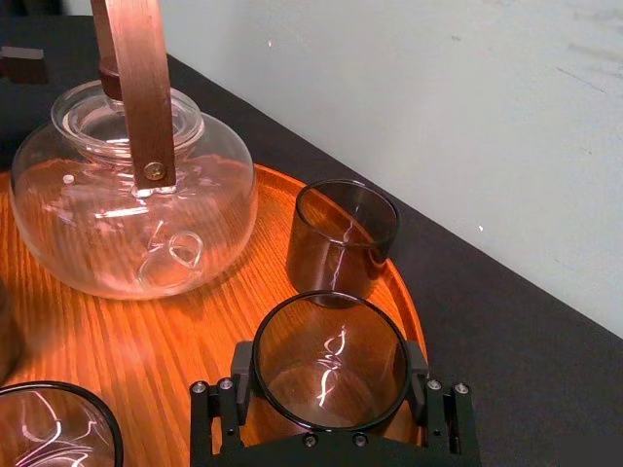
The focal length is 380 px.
what is distance of the spot at (365, 220) to the camera
Measure in centimetres. Number only.
26.3
Length of the straight line joining the spot at (433, 177) and the spot at (185, 429)? Measure in centimetres. Number only.
27.5
Can you tell how far the spot at (185, 429) is from the camera? Measure in centimetres. Number only.
18.3
Which of the spot at (189, 344) and the spot at (200, 46) is the camera farther from?
spot at (200, 46)
If I'm looking through this camera, how far away is the spot at (496, 361)? Measure in centimetres. Number only.
24.3
